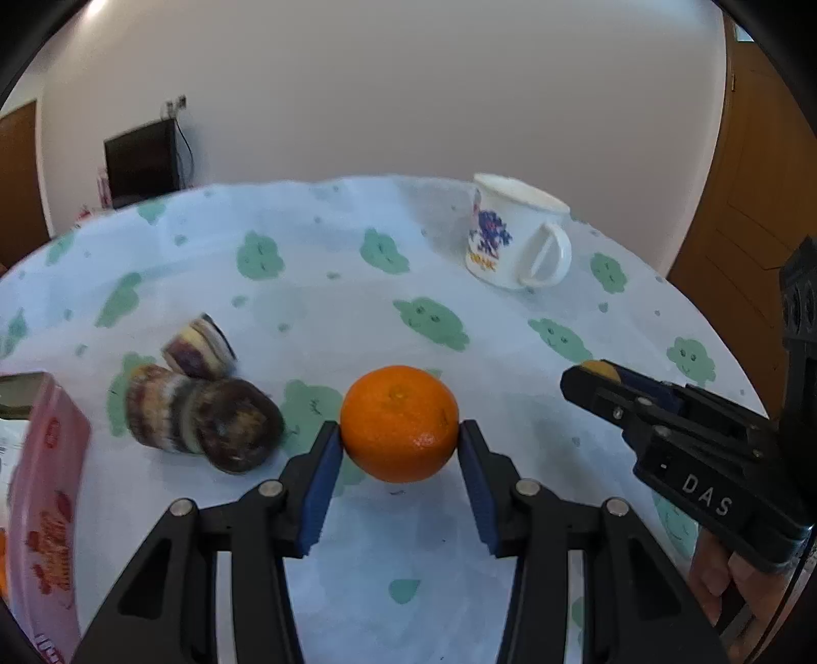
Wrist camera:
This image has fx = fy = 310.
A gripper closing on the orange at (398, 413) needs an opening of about 4 centimetres.
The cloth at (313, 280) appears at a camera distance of 25 centimetres.
